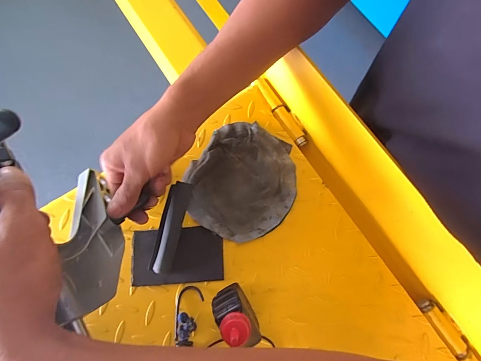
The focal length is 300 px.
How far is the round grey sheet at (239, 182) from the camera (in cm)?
41.1
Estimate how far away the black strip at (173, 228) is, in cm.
39.1
